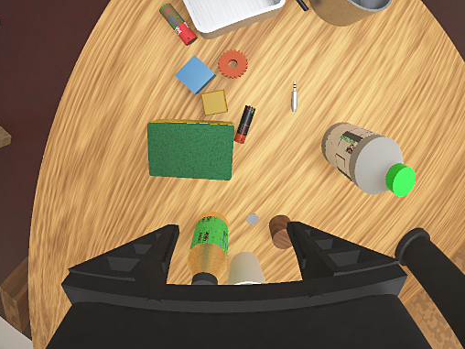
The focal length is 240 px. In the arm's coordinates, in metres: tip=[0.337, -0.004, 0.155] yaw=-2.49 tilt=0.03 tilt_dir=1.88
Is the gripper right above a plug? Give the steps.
Plug: at (294, 98)
Spot straight below the gripper: (232, 134)
Gap right in the picture ~ 0.084 m
Gap up in the picture ~ 0.043 m
Picture right, in the arm's axes = (cos(yaw), sin(yaw)) = (cos(-2.49), sin(-2.49)) = (-0.795, -0.606)
Picture up, in the arm's axes = (-sin(yaw), cos(yaw)) = (0.606, -0.795)
Move = gap right * picture right + gap up * picture up = 0.084 * (-0.795, -0.606) + 0.043 * (0.606, -0.795) = (-0.041, -0.085) m
Goal = tip + move = (0.337, -0.004) + (-0.041, -0.085) = (0.296, -0.089) m
Distance to move = sqrt((-0.041)**2 + (-0.085)**2) = 0.094 m
Lined up (within 0.02 m)? 0.094 >= 0.02, so no
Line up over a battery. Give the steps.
Battery: at (244, 124)
Spot straight below the gripper: (232, 134)
Gap right in the picture ~ 0.017 m
Gap up in the picture ~ 0.009 m
Picture right, in the arm's axes = (cos(yaw), sin(yaw)) = (cos(-2.49), sin(-2.49)) = (-0.795, -0.606)
Picture up, in the arm's axes = (-sin(yaw), cos(yaw)) = (0.606, -0.795)
Move = gap right * picture right + gap up * picture up = 0.017 * (-0.795, -0.606) + 0.009 * (0.606, -0.795) = (-0.008, -0.017) m
Goal = tip + move = (0.337, -0.004) + (-0.008, -0.017) = (0.329, -0.021) m
Distance to move = sqrt((-0.008)**2 + (-0.017)**2) = 0.019 m
Lined up before the move (within 0.02 m)? 0.019 < 0.02, so yes
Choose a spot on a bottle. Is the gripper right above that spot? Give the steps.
Bottle: at (209, 249)
Spot straight below the gripper: (232, 134)
Gap right in the picture ~ -0.030 m
Gap up in the picture ~ -0.125 m
Picture right, in the arm's axes = (cos(yaw), sin(yaw)) = (cos(-2.49), sin(-2.49)) = (-0.795, -0.606)
Picture up, in the arm's axes = (-sin(yaw), cos(yaw)) = (0.606, -0.795)
Move = gap right * picture right + gap up * picture up = -0.030 * (-0.795, -0.606) + (-0.125) * (0.606, -0.795) = (-0.052, 0.118) m
Goal = tip + move = (0.337, -0.004) + (-0.052, 0.118) = (0.285, 0.114) m
Distance to move = sqrt((-0.052)**2 + 0.118**2) = 0.129 m
Lined up (within 0.02 m)? 0.129 >= 0.02, so no
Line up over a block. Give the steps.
Block: at (214, 103)
Spot straight below the gripper: (232, 134)
Gap right in the picture ~ -0.020 m
Gap up in the picture ~ 0.038 m
Picture right, in the arm's axes = (cos(yaw), sin(yaw)) = (cos(-2.49), sin(-2.49)) = (-0.795, -0.606)
Picture up, in the arm's axes = (-sin(yaw), cos(yaw)) = (0.606, -0.795)
Move = gap right * picture right + gap up * picture up = -0.020 * (-0.795, -0.606) + 0.038 * (0.606, -0.795) = (0.039, -0.018) m
Goal = tip + move = (0.337, -0.004) + (0.039, -0.018) = (0.376, -0.022) m
Distance to move = sqrt(0.039**2 + (-0.018)**2) = 0.043 m
Lined up before the move (within 0.02 m)? 0.043 >= 0.02, so no
